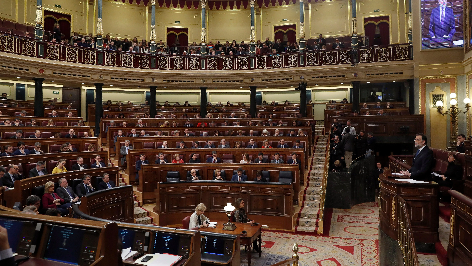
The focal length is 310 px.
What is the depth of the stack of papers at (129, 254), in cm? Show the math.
Edge pixels: (122, 259), (137, 251)
Real size ~ 12.5 cm
Size in pixels = sqrt((137 - 122)**2 + (259 - 251)**2) = 17 px
Distance from the camera = focal length * real size / size in pixels = 310 * 12.5 / 17 = 227.9 cm
